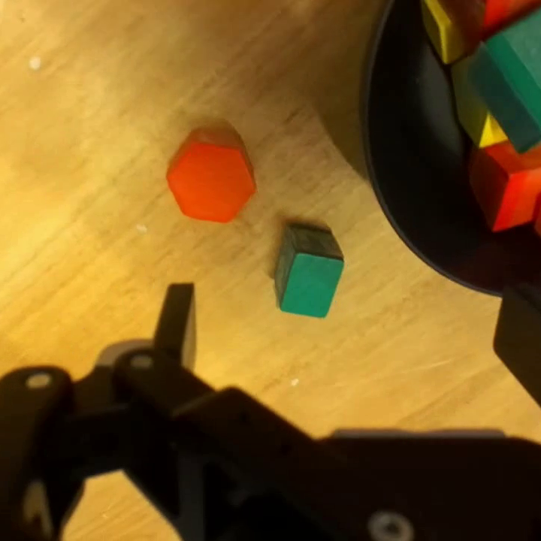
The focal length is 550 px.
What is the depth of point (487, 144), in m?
0.228
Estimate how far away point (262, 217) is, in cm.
27.5
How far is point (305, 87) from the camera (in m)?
0.249
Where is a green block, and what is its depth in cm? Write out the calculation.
Position in the image: (311, 285)
Edge pixels: (300, 315), (317, 225)
Apparent size = √((317 − 300)² + (315 − 225)²) = 92 px
Physical size ≈ 4.6 cm
Depth = focal length × physical size / apparent size = 550 × 4.6 / 92 = 27.5 cm
